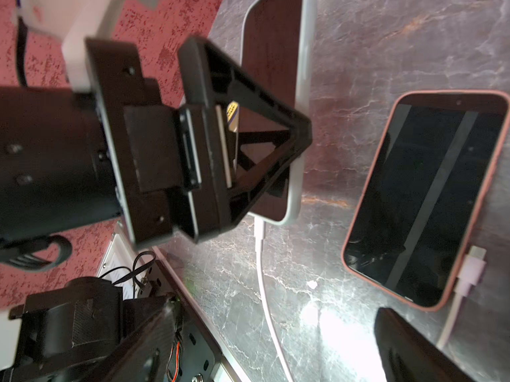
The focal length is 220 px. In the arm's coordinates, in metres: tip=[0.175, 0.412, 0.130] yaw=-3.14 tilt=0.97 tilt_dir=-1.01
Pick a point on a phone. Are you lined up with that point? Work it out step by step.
Phone: at (446, 128)
Spot straight below the gripper: (359, 300)
Gap right in the picture ≈ 0.079 m
Gap up in the picture ≈ 0.118 m
Picture right, in the arm's axes = (cos(yaw), sin(yaw)) = (cos(-3.14), sin(-3.14)) = (-1.000, -0.002)
Picture up, in the arm's axes = (-sin(yaw), cos(yaw)) = (0.002, -1.000)
Move = gap right × picture right + gap up × picture up = 0.079 × (-1.000, -0.002) + 0.118 × (0.002, -1.000) = (-0.079, -0.118) m
New position = tip + move = (0.175, 0.412) + (-0.079, -0.118) = (0.096, 0.294) m
Length of the move = √((-0.079)² + (-0.118)²) = 0.142 m
Lined up (within 0.02 m)? 0.142 ≥ 0.02, so no
